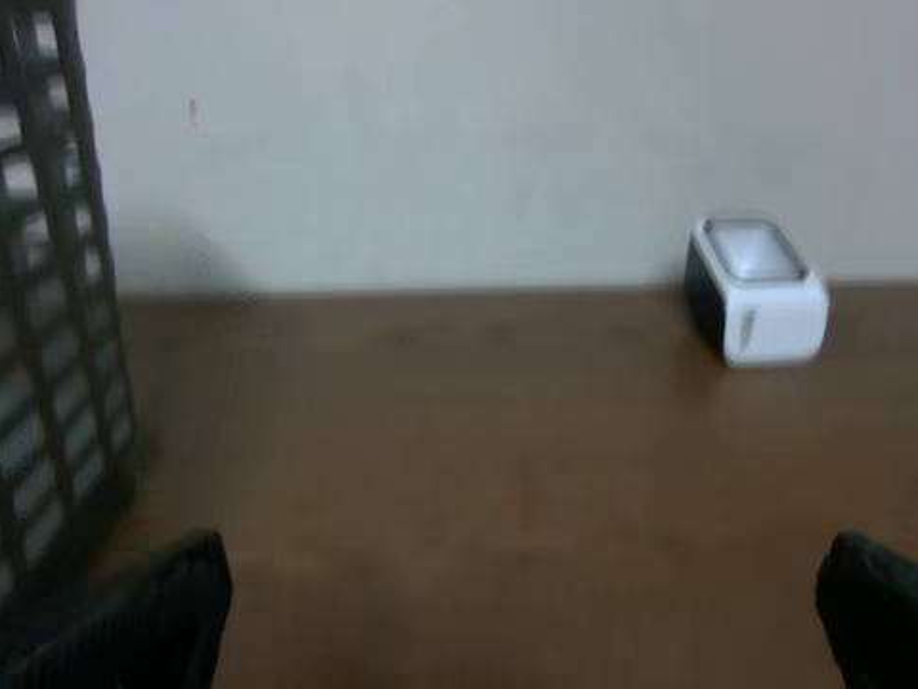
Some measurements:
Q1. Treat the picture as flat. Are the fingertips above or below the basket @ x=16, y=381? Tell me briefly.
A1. In the picture, the fingertips are below the basket @ x=16, y=381.

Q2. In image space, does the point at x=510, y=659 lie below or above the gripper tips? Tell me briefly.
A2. In the image, the point at x=510, y=659 is below the gripper tips.

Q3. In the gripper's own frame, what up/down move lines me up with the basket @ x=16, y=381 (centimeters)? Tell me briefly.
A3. It's 4.3 cm down in the gripper's frame.

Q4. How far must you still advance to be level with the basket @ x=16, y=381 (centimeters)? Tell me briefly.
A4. Still 13.2 cm.

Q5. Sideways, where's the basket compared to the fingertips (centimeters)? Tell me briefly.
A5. Best guess: 19.1 cm left.

